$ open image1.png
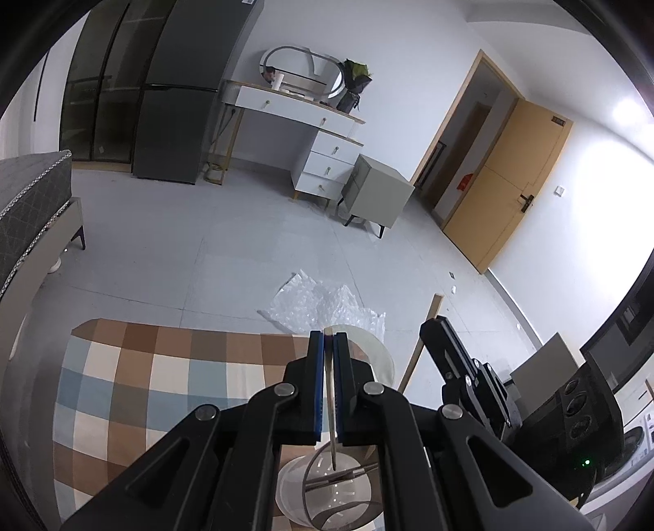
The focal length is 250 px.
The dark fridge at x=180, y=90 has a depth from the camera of 3.1 feet.
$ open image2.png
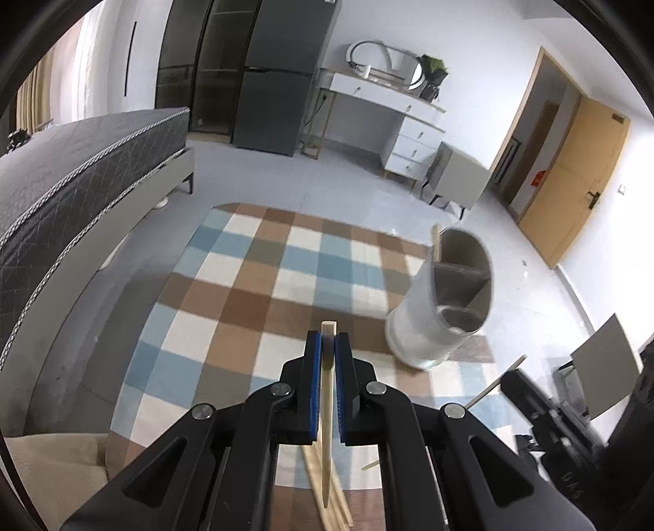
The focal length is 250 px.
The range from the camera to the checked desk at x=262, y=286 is 1.2 feet.
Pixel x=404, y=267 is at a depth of 1.7 feet.
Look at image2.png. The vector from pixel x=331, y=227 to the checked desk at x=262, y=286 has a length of 0.7 feet.
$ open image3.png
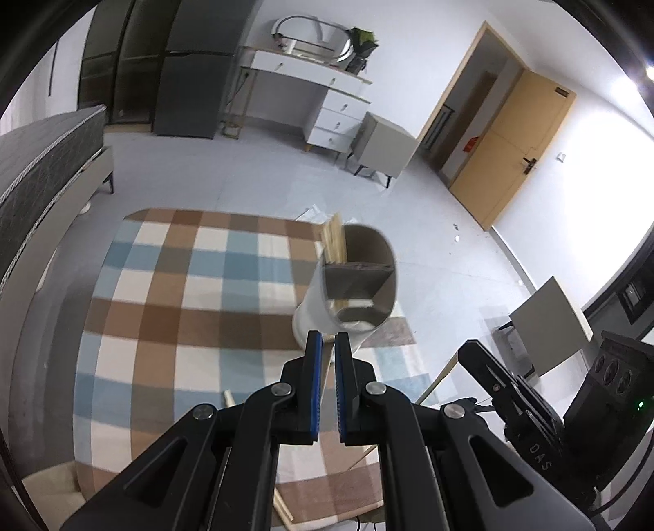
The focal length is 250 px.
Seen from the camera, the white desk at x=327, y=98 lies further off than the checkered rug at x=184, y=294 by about 3.6 feet.
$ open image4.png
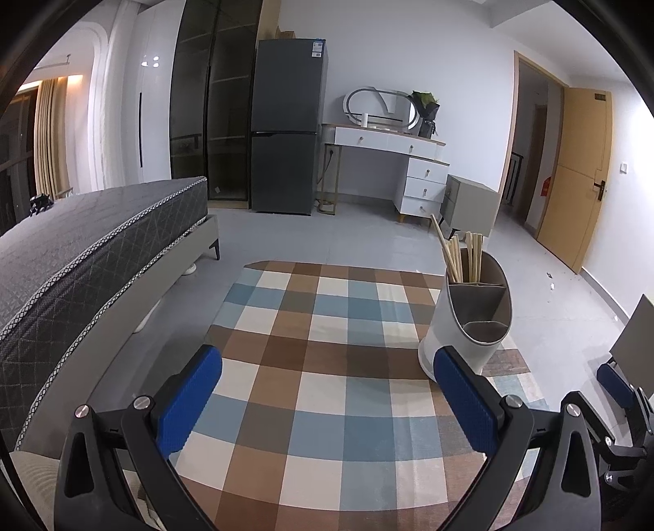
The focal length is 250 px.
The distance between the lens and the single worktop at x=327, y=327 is 1.4 feet.
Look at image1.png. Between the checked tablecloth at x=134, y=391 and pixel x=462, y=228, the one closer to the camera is the checked tablecloth at x=134, y=391.
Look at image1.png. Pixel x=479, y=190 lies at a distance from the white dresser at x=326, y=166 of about 6.3 feet.
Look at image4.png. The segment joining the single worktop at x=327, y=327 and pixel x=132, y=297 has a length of 2.1 feet.
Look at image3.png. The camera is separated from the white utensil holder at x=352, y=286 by 1.1 feet.
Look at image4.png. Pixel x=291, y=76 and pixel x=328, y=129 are 1.6 feet apart.
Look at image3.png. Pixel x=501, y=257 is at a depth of 6.9 feet.
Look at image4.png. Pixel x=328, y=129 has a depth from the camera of 5.2 feet.
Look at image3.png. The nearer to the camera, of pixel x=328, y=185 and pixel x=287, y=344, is pixel x=287, y=344.
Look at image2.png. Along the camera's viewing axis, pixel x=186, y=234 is 2.9 feet out.
